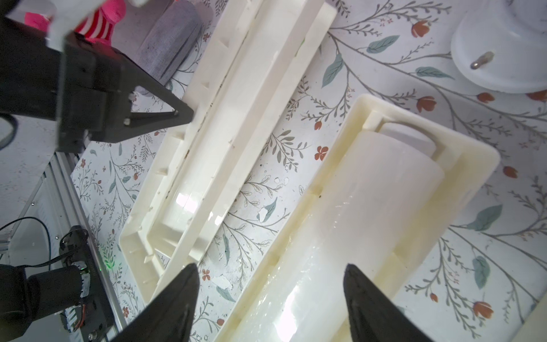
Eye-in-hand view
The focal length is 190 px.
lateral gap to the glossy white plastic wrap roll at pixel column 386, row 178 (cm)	8 right
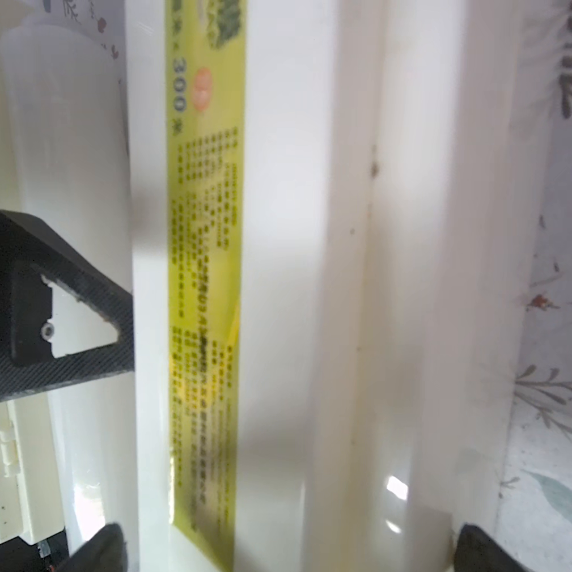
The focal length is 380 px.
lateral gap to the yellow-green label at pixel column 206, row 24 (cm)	2 left
